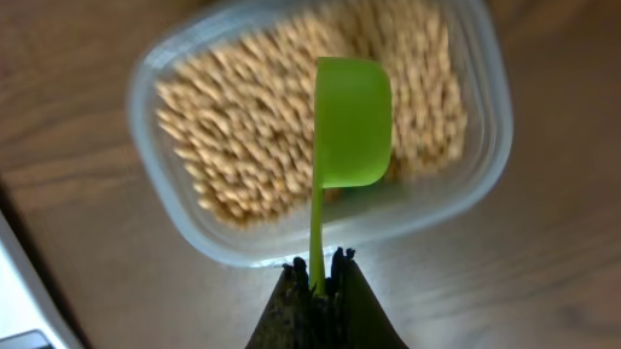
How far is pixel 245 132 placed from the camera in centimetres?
18.8

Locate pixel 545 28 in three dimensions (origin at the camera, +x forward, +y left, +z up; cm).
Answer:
(21.5, -13.2, 8.2)

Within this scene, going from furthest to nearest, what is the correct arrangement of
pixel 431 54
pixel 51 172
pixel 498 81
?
pixel 51 172 → pixel 431 54 → pixel 498 81

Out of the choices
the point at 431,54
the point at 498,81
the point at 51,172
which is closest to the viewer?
the point at 498,81

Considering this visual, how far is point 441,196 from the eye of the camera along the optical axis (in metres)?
0.181

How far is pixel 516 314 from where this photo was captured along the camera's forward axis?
27.1cm

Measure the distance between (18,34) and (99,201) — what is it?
0.380 ft

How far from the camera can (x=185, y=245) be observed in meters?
0.273

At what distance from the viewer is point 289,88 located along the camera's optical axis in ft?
0.605

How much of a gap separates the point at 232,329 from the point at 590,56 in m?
0.290

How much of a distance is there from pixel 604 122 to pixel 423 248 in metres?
0.130

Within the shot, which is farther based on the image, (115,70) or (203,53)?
(115,70)

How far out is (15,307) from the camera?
0.273 meters

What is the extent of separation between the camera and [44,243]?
281mm

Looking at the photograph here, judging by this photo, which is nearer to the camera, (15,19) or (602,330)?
(15,19)

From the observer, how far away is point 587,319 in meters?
0.267

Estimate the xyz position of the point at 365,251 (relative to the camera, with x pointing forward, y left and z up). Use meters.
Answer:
(0.265, -0.037, -0.051)

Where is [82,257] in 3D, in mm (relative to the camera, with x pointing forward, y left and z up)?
(283, 164, -60)

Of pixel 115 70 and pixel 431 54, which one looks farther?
pixel 115 70

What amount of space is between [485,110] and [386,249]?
0.412ft

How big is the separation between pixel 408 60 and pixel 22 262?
0.284 meters

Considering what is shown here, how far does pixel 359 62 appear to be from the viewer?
0.122m

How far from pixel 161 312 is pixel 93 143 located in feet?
0.431
